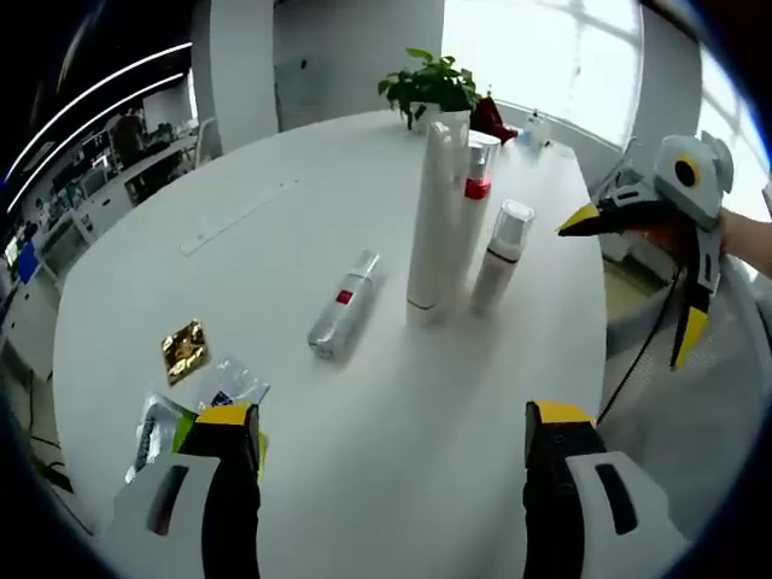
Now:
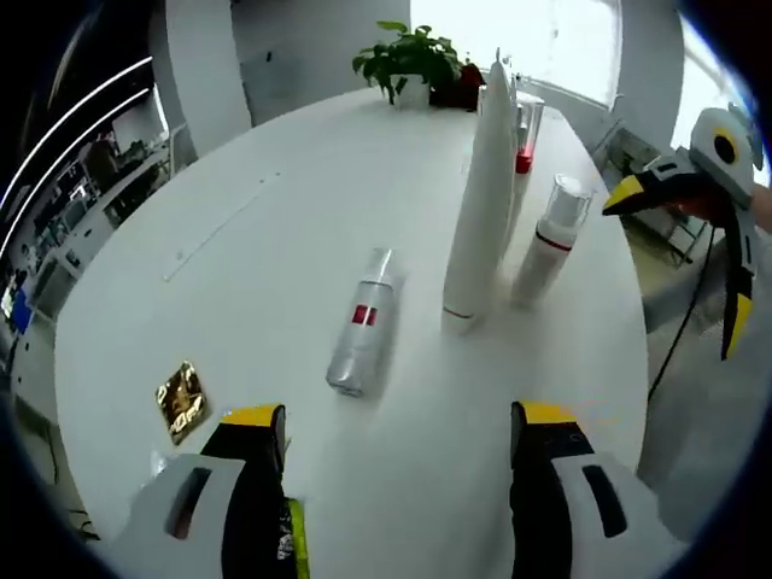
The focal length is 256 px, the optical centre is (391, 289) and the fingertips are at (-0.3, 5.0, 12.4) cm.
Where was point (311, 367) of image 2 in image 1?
[297, 334]
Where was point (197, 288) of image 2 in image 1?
[212, 264]
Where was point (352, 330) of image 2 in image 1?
[335, 307]
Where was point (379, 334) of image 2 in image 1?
[353, 314]
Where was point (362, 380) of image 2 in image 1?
[334, 345]
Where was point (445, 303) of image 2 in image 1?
[408, 295]
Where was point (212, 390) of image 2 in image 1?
[212, 343]
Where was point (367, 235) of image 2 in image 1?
[361, 241]
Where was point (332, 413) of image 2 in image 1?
[307, 368]
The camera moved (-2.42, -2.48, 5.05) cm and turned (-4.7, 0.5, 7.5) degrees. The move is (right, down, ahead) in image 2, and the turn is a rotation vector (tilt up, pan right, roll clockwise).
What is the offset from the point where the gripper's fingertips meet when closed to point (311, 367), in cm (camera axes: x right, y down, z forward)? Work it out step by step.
In image 1: (297, 334)
Lens distortion: small
Without the rotation = (297, 334) rotated by (4.7, -0.5, -7.5) degrees = (301, 325)
Disparity in y = 325 - 367 = -42 px
Pixels from centre = 325 - 289 = 36 px
Depth = (focal length × move down - pixels from centre × move ahead) / disparity = (256 × (-2.48) - 36 × 5.05) / (-42) = (-634.88 - 181.8) / (-42) = -816.68 / (-42) = 19.4 cm
Right of the camera ≈ -6.5 cm
Down from the camera ≈ 6.4 cm
From the fingertips = (right, down, depth) - fingertips = (-6.5, 6.4, 19.4) - (-0.3, 5.0, 12.4) = (-6.2, 1.4, 7.0) cm
Would closing now pinch that exact spot? no
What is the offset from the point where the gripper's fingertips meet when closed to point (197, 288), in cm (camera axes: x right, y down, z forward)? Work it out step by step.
In image 1: (212, 264)
Lens distortion: noticeable, but triangulation still works here
Without the rotation = (212, 264) rotated by (4.7, -0.5, -7.5) degrees = (204, 267)
Disparity in y = 267 - 288 = -21 px
Pixels from centre = 267 - 289 = -22 px
Depth = (focal length × move down - pixels from centre × move ahead) / disparity = (256 × (-2.48) - (-22) × 5.05) / (-21) = (-634.88 - (-111.1)) / (-21) = -523.78 / (-21) = 24.9 cm
Right of the camera ≈ -23.9 cm
Down from the camera ≈ 0.0 cm
From the fingertips = (right, down, depth) - fingertips = (-23.9, 0.0, 24.9) - (-0.3, 5.0, 12.4) = (-23.6, -5.0, 12.5) cm
Would closing now pinch that exact spot? no
